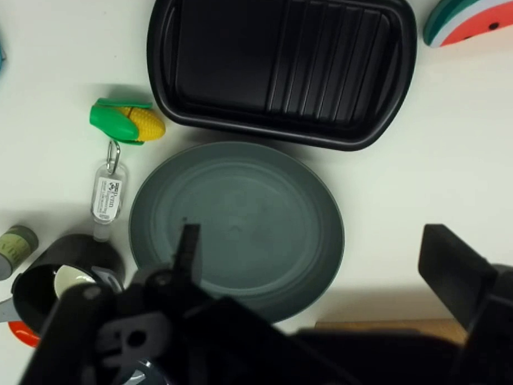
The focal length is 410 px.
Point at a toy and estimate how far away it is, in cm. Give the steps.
Pixel: (126, 119)
Opposite edges: (90, 118), (164, 126)
Span in the image = √((164 − 90)² + (126 − 118)²) = 74 px
Real span ≈ 7.8 cm
Distance = focal length × real span ÷ span in the image = 410 × 7.8 ÷ 74 = 43.2 cm
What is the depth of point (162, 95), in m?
0.423
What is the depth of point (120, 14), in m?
0.416
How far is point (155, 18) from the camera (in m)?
0.392
